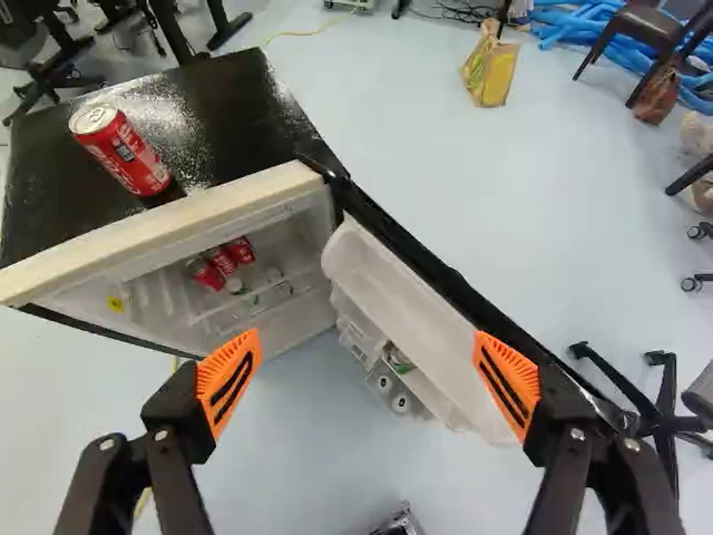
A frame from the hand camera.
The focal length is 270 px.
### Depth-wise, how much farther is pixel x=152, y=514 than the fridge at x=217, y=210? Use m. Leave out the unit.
0.455

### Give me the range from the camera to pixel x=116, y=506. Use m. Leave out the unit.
0.090

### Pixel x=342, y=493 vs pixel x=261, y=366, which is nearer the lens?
pixel x=342, y=493

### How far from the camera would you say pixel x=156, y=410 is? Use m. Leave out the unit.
0.104

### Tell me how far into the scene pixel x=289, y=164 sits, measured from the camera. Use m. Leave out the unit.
0.407

